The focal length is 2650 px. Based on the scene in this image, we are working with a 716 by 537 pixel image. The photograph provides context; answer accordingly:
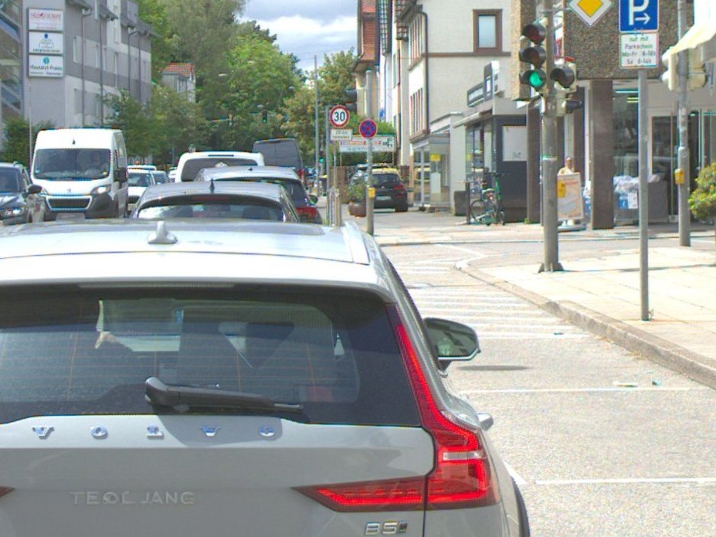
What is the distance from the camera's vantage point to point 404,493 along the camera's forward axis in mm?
5882

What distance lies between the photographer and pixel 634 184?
2012 inches

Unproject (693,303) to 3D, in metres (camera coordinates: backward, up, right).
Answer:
(-26.26, -0.34, 3.31)

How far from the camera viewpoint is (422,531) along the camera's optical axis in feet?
19.3

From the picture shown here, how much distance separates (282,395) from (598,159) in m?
48.0

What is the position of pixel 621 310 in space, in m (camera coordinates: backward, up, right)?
(-25.29, -0.40, 2.51)

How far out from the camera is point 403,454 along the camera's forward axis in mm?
5881

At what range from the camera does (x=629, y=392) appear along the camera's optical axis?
18.7 meters

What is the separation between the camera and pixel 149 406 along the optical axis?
795 centimetres

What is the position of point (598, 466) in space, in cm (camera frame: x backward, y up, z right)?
(-1436, -106, 130)

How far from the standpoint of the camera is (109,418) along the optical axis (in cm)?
617

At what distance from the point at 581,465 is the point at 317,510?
339 inches

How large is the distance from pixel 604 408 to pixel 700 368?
2.72 m

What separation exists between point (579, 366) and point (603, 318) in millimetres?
4260

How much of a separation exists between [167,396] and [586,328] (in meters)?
17.2

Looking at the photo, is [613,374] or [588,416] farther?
[613,374]

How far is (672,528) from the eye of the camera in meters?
12.0

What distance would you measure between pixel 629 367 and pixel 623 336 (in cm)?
307

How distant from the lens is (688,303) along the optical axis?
26.1 m
